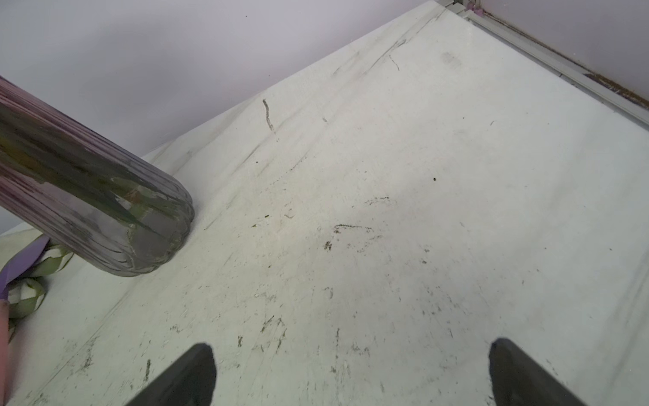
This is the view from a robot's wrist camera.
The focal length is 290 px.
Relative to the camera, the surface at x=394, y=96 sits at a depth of 31.7 centimeters.
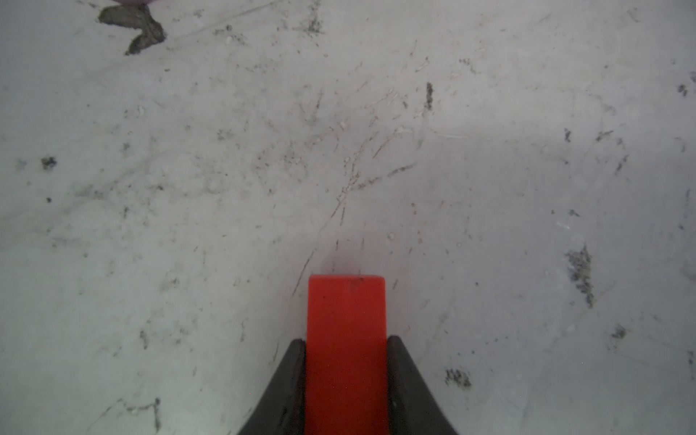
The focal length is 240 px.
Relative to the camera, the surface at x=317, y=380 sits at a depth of 8.4 centimeters.
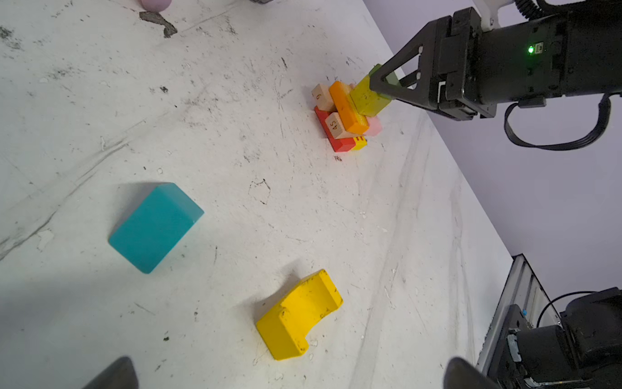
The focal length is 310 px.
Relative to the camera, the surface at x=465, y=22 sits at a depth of 25.3 centimeters.
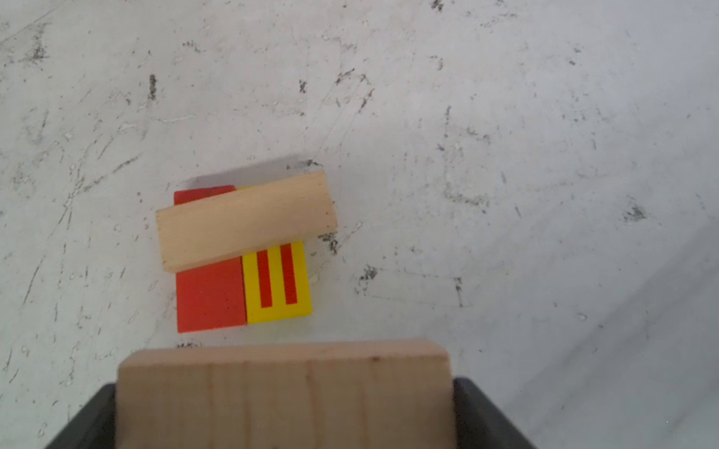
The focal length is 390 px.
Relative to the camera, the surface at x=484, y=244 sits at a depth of 21.1 centimeters.
